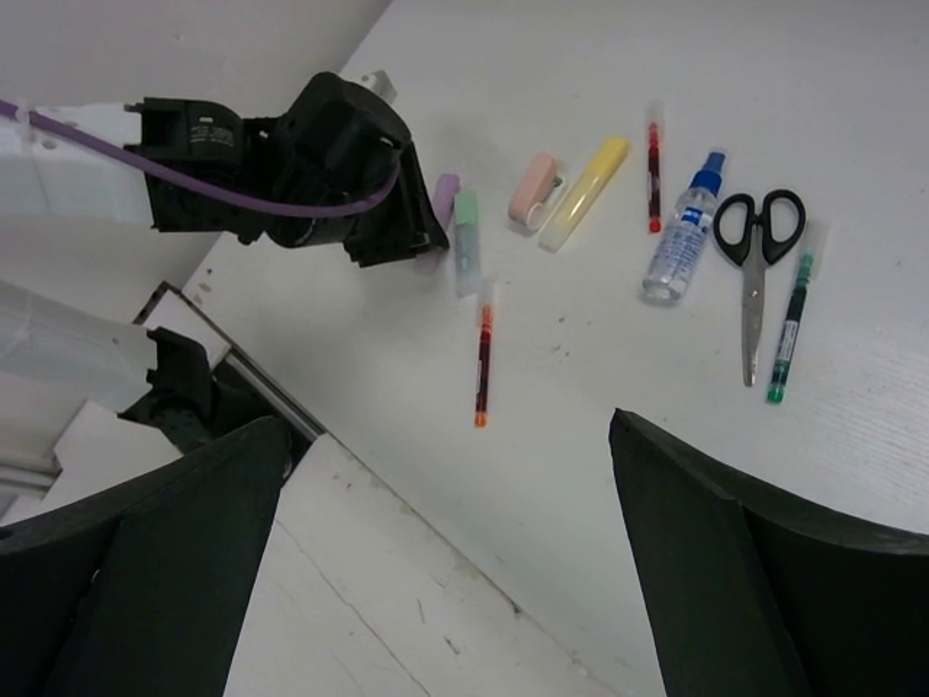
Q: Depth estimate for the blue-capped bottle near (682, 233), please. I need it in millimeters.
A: 438
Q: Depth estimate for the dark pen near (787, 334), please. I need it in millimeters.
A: 397
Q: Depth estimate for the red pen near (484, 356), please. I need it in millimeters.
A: 514
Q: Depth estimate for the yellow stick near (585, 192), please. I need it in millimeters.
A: 516
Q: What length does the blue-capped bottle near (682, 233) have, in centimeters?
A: 13.0
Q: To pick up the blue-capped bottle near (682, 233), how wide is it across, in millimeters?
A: 31
